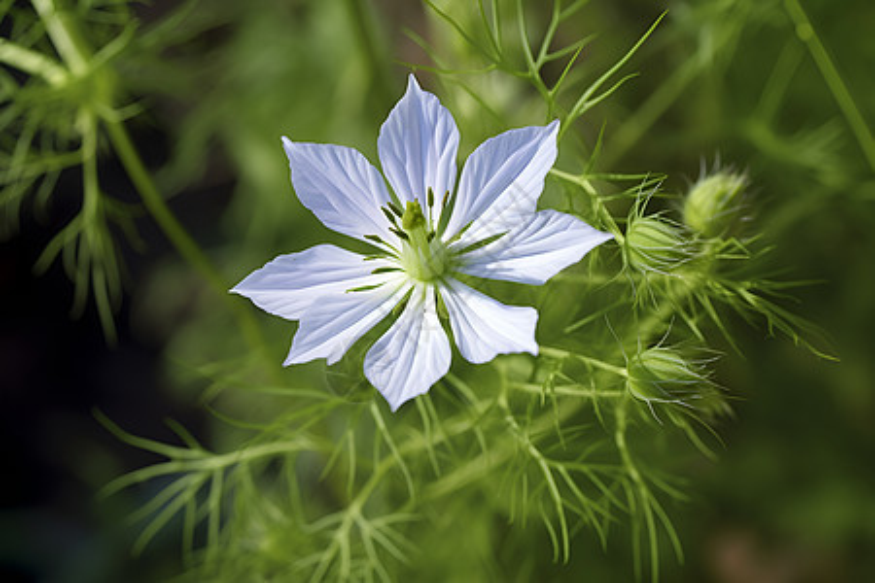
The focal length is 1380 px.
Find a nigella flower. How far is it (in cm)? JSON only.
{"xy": [419, 247], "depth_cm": 15.7}
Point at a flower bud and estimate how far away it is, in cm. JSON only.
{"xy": [673, 381], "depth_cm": 15.0}
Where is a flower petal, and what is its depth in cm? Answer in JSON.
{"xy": [308, 278], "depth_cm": 15.3}
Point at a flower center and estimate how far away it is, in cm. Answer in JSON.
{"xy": [420, 245], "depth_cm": 15.7}
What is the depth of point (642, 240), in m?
0.15
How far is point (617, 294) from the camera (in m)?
0.18
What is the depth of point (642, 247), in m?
0.15
